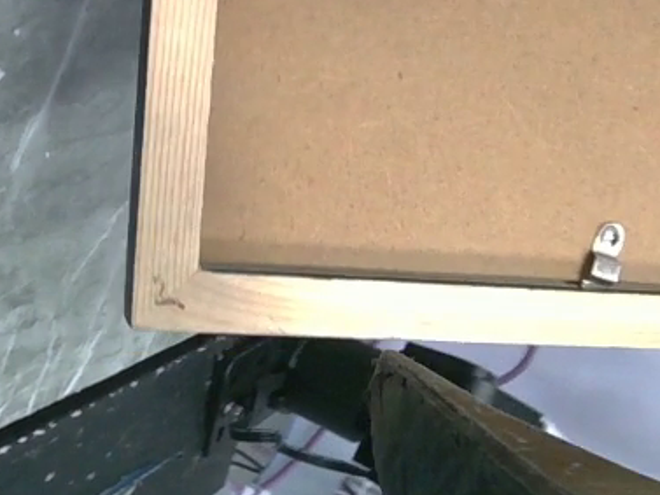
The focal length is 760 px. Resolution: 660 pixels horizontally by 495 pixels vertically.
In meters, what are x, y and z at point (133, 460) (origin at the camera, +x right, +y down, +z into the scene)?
(-0.100, 0.109, 0.371)

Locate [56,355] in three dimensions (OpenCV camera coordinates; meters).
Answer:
(-0.108, 0.043, 0.285)

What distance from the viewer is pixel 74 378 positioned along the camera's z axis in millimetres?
301

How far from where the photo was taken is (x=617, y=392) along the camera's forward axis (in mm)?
729

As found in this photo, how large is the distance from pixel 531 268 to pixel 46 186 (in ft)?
0.509

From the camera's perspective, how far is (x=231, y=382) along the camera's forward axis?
430mm

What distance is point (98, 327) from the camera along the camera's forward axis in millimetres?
305

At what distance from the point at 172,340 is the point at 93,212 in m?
0.110

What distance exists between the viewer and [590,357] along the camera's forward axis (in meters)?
0.733

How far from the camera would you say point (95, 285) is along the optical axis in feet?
0.962

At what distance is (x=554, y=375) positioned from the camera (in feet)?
2.448

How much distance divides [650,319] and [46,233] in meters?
0.186

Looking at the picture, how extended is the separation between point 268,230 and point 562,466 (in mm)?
98

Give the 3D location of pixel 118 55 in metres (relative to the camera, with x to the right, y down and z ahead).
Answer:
(-0.075, -0.068, 0.259)

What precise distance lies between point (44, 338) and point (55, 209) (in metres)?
0.053

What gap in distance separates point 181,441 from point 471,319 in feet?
0.879

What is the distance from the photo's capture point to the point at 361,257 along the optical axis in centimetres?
18.6

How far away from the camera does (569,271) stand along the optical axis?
0.204m
